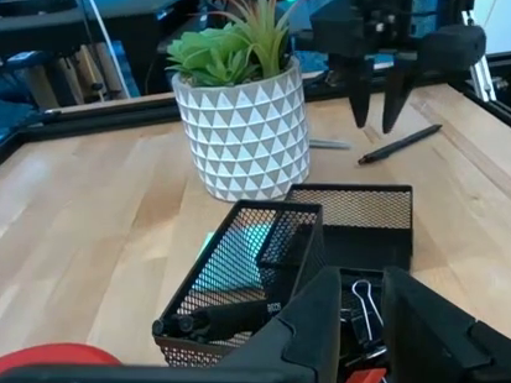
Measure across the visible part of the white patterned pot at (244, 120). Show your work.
Physical size ~ 11.8 cm
Edge pixels: (191, 141), (306, 125)
Size in the image = sqrt((306 - 191)**2 + (141 - 125)**2) = 116 px
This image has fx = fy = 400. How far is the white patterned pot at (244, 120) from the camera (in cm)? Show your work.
Depth = focal length * physical size / size in the image = 400 * 11.8 / 116 = 40.7 cm
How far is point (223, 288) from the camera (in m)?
0.219
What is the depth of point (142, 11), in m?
0.834
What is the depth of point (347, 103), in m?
0.650
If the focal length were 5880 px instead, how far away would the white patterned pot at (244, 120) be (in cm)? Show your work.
Depth = focal length * physical size / size in the image = 5880 * 11.8 / 116 = 598.1 cm
